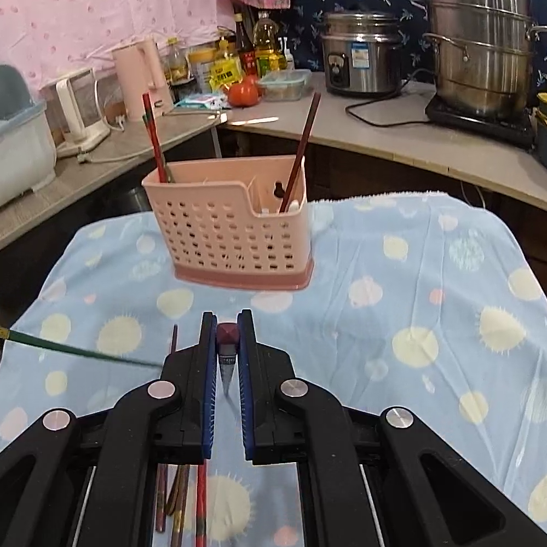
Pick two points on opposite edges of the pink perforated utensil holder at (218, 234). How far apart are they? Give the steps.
Physical size: about 16.1 cm
Edges: (224, 158), (230, 287)
Size in pixels = sqrt((230 - 224)^2 + (287 - 158)^2) = 129 px
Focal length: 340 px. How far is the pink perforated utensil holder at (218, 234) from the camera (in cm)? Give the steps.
Depth = focal length * physical size / size in pixels = 340 * 16.1 / 129 = 42.4 cm
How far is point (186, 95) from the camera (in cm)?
107.2
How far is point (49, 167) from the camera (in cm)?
70.0
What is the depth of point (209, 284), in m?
0.441
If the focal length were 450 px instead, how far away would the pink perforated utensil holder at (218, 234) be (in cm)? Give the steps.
Depth = focal length * physical size / size in pixels = 450 * 16.1 / 129 = 56.2 cm
